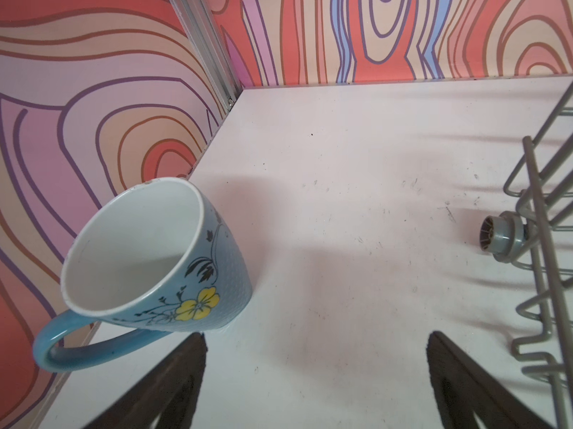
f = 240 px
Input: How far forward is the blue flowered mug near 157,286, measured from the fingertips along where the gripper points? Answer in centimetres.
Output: 2.7
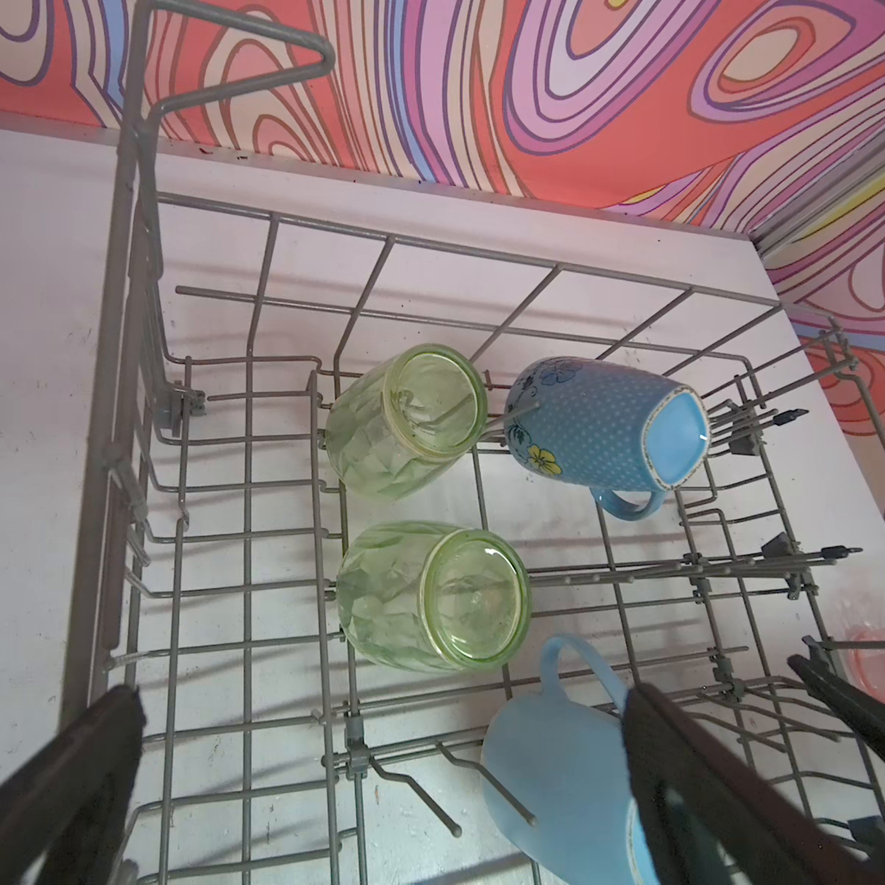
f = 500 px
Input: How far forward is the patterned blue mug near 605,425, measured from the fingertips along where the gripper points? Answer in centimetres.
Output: 19.0
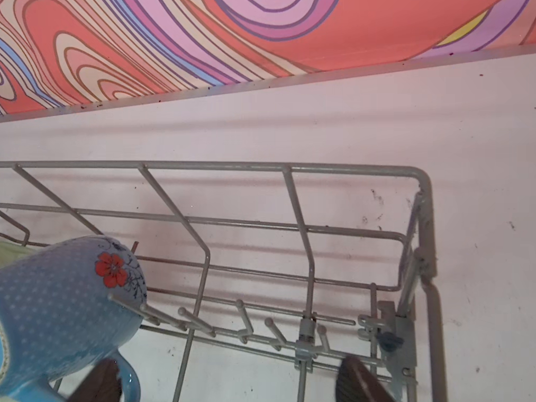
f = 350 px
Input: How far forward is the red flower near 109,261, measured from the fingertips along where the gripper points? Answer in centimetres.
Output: 13.0
